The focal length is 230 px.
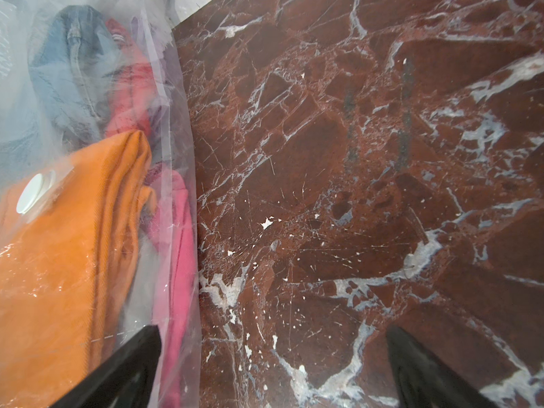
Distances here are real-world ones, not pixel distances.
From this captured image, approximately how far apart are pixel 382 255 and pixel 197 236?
19.5cm

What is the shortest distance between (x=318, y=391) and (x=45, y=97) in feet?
1.433

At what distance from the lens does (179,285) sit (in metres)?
0.234

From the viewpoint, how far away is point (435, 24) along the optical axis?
0.217 metres

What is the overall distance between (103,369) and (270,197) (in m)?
0.187

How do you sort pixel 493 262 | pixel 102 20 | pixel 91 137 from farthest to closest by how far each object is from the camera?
1. pixel 102 20
2. pixel 91 137
3. pixel 493 262

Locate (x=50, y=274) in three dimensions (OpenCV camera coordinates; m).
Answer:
(-0.199, 0.059, 0.203)

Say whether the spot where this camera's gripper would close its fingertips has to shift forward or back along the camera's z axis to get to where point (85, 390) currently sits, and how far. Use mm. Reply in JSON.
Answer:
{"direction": "back", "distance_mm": 33}

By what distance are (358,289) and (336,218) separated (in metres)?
0.058

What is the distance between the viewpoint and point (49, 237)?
20.9cm

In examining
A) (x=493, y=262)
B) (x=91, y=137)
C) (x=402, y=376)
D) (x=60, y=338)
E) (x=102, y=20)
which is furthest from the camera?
(x=102, y=20)

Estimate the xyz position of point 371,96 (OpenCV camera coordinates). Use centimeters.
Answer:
(9.6, -9.8, 22.4)

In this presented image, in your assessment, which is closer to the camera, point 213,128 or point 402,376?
point 402,376

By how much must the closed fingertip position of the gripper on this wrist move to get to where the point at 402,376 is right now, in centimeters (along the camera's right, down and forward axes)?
(4.8, 0.8, -1.1)

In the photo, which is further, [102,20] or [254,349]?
[102,20]

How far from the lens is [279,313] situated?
20.5cm

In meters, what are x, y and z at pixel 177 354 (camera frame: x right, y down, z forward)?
(-0.093, 0.138, 0.223)

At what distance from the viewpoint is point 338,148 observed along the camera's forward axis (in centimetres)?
22.5

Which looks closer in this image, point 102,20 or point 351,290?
point 351,290

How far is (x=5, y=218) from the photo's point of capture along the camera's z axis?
0.918ft

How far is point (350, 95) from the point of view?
0.235 m

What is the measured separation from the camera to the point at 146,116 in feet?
1.026

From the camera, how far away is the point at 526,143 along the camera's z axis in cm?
16.4

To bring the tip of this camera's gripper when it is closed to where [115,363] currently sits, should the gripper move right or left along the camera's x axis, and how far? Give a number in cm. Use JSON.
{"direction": "left", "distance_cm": 4.9}

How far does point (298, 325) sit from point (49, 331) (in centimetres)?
21.4

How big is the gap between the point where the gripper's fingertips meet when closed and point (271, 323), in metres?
0.121

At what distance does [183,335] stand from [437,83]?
1.055 feet
